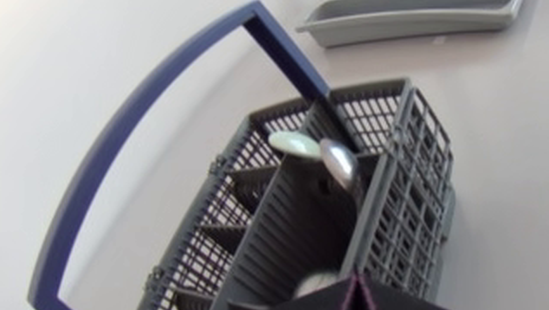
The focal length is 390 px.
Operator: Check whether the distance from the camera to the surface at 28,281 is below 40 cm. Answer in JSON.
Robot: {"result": false}
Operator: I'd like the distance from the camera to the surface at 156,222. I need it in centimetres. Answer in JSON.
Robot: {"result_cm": 57.4}
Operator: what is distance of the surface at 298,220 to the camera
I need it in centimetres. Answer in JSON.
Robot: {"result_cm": 25.0}
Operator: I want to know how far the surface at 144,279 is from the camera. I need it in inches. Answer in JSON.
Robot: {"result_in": 19.3}
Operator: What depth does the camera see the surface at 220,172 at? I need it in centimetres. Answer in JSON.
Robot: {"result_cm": 29.6}
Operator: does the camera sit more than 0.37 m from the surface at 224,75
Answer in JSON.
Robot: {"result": true}
